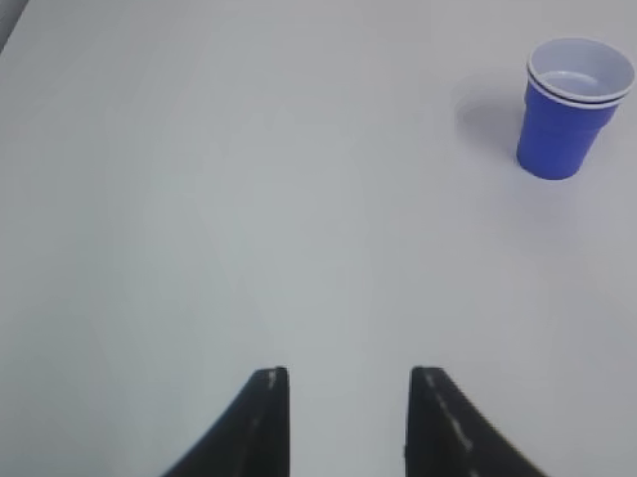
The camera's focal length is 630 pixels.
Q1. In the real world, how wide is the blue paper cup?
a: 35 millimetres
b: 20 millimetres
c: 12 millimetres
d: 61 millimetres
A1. d

